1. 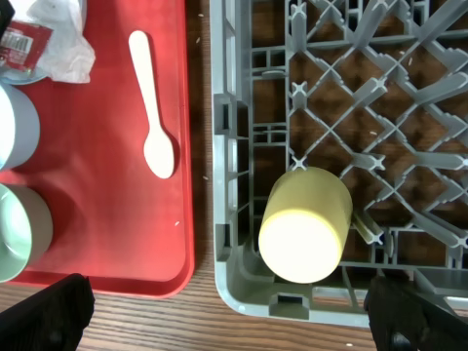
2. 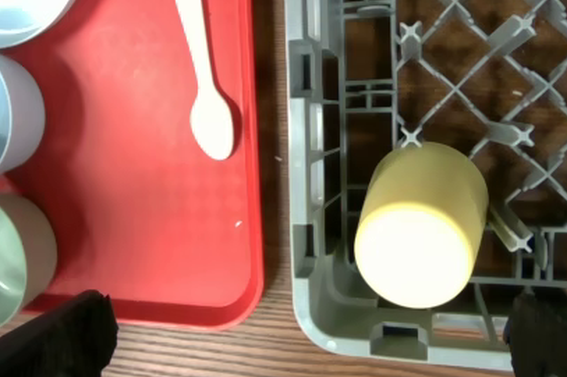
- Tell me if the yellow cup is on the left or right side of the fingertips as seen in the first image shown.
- right
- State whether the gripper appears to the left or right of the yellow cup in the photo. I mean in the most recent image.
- left
